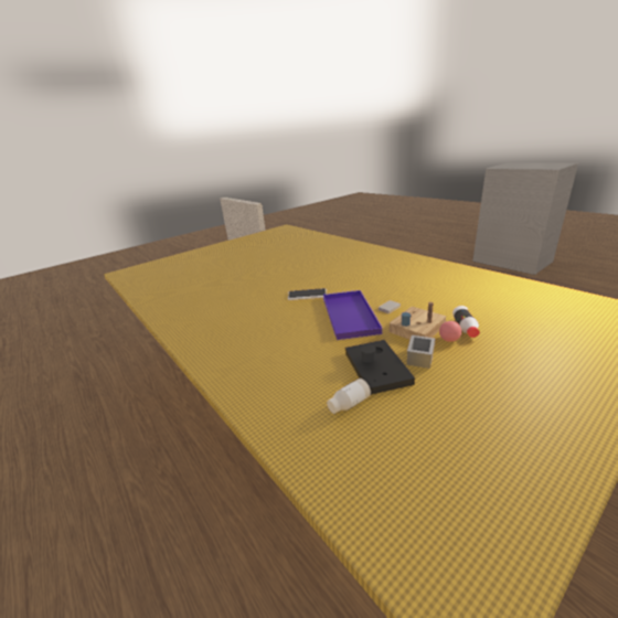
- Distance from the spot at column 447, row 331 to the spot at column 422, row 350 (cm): 8.6
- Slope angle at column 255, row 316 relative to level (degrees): 0
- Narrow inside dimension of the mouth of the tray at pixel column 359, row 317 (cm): 13.4
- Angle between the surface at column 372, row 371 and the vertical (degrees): 90
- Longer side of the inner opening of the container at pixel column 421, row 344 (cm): 6.1
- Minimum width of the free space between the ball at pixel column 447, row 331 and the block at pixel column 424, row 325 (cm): 1.4
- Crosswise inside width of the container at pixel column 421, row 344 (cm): 4.4
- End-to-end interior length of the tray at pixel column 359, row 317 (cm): 27.2
